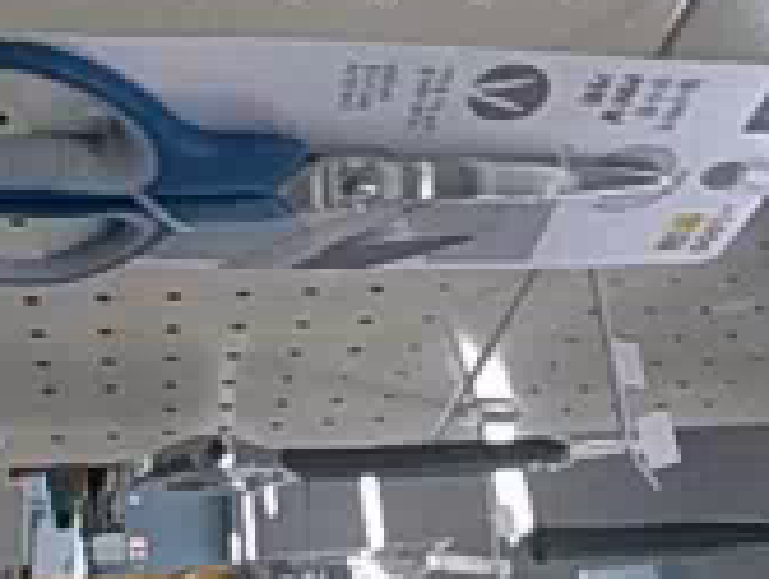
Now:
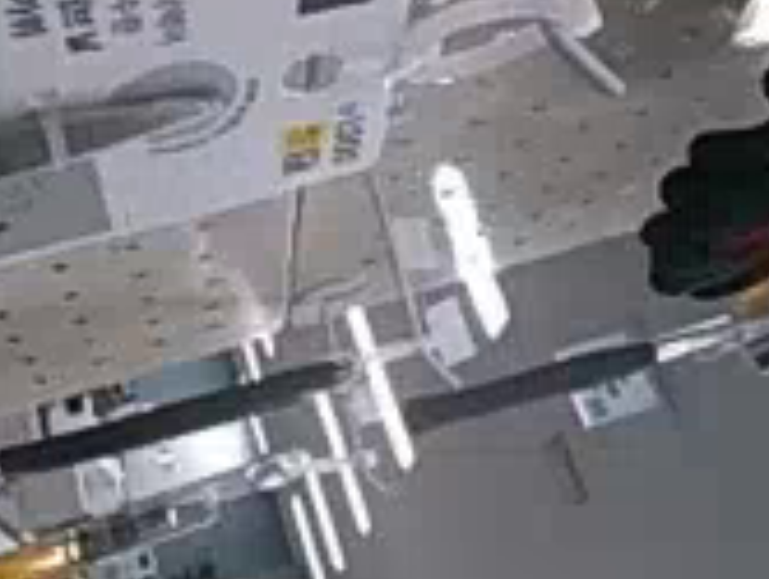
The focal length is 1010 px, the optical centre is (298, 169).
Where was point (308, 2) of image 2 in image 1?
[753, 123]
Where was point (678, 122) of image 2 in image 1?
out of view
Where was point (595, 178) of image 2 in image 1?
[745, 362]
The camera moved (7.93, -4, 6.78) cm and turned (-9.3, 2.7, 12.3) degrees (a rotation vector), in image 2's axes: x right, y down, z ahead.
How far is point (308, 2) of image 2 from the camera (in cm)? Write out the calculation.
Same point in image 1: (753, 123)
Lens distortion: small
Without the rotation = (753, 123) rotated by (9.3, -2.7, -12.3) degrees = (671, -133)
Disparity in x = 671 - 308 = 363 px
Pixels from centre = 671 - 298 = 373 px
Depth = (focal length * move right - pixels from centre * move ahead) / disparity = (1010 * 7.93 - 373 * 6.78) / 363 = (8009.3 - 2528.94) / 363 = 5480.36 / 363 = 15.1 cm
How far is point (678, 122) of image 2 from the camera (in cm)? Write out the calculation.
Same point in image 1: out of view, so can't triangulate
Estimated depth ~ 46.7 cm
